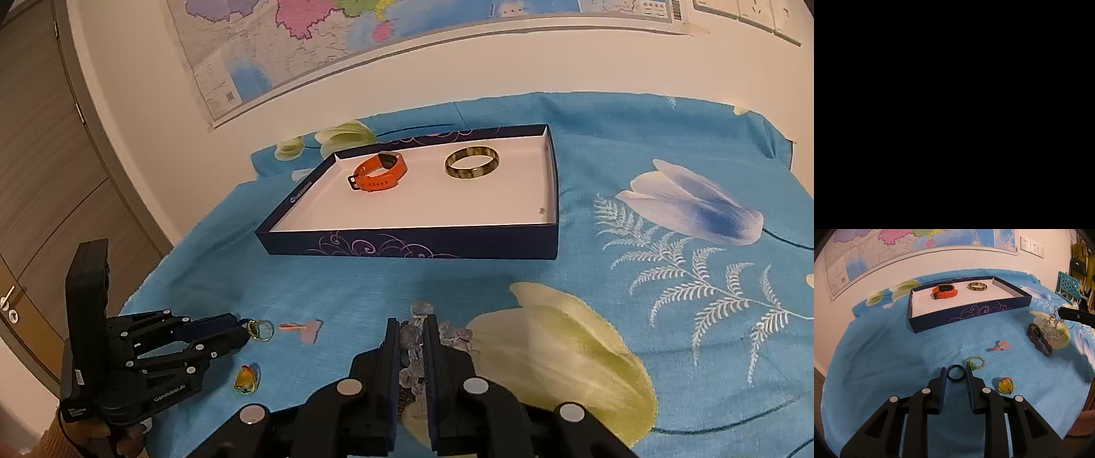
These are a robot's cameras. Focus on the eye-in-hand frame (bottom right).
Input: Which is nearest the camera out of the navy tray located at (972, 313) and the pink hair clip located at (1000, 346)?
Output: pink hair clip
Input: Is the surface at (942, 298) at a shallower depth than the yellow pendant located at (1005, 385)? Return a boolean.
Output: False
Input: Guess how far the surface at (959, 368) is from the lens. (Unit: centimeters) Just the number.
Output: 13.4
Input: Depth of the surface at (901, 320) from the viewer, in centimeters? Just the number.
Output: 21.9
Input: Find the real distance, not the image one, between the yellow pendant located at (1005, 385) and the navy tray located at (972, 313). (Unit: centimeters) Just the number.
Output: 14.0
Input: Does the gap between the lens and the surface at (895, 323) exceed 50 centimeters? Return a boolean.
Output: False
